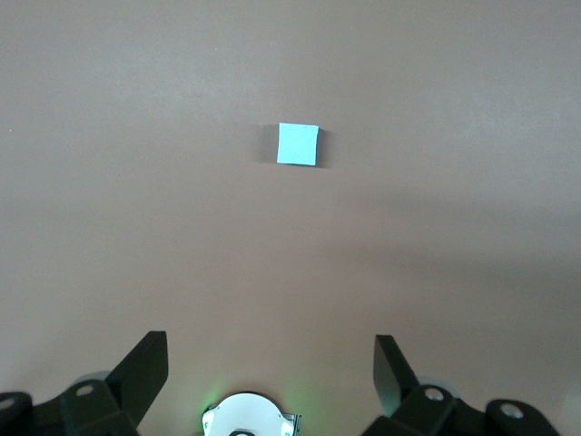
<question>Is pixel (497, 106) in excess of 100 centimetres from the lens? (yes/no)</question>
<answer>no</answer>
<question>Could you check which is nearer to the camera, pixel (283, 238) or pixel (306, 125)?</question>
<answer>pixel (306, 125)</answer>
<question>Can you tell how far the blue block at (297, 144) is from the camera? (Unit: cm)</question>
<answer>53.2 centimetres</answer>
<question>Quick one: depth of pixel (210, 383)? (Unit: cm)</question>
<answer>70.0 centimetres</answer>
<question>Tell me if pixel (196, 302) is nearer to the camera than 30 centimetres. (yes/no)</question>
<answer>no</answer>
